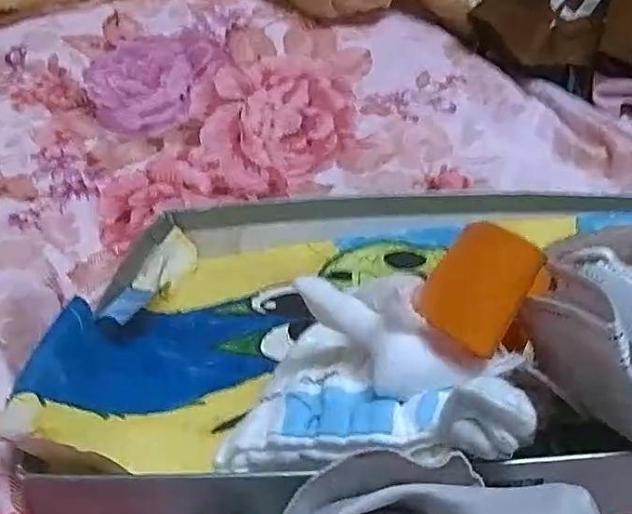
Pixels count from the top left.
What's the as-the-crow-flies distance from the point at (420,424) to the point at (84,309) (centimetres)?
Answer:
I get 17.1 cm.
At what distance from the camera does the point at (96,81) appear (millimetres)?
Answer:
Depth: 552 mm.
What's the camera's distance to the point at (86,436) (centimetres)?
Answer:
22.6 cm, roughly.
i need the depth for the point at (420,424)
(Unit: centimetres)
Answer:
Roughly 21.2 cm from the viewpoint.
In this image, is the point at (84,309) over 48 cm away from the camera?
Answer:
Nope.
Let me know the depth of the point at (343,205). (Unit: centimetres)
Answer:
Looks like 43.9 cm.
